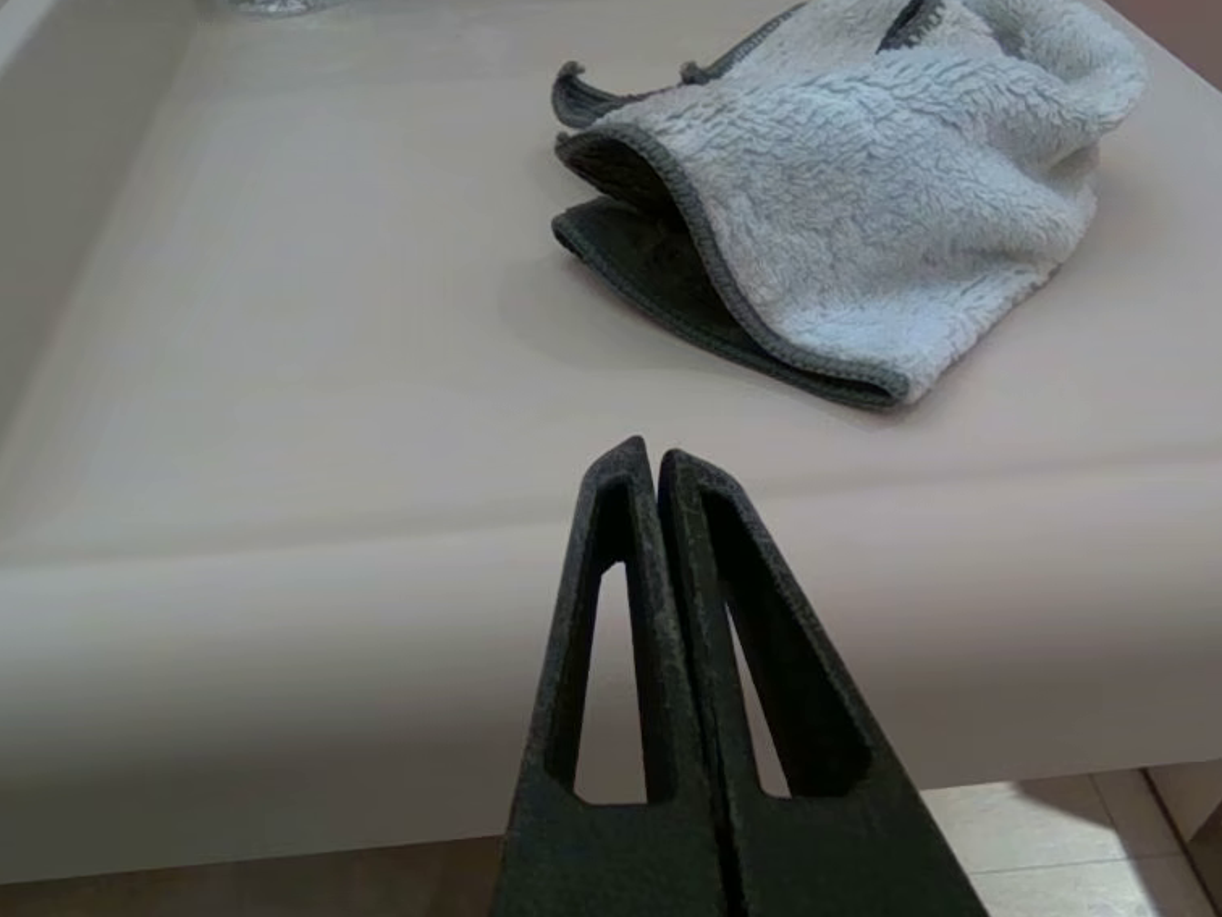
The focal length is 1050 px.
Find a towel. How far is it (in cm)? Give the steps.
Location: (876, 178)
Edges: (599, 273), (1114, 129)
Size in pixels = sqrt((1114 - 599)**2 + (273 - 129)**2) = 535 px
Real size ~ 13.4 cm
Distance from the camera = focal length * real size / size in pixels = 1050 * 13.4 / 535 = 26.3 cm
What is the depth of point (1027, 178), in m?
0.258
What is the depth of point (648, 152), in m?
0.241
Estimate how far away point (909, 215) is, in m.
0.247
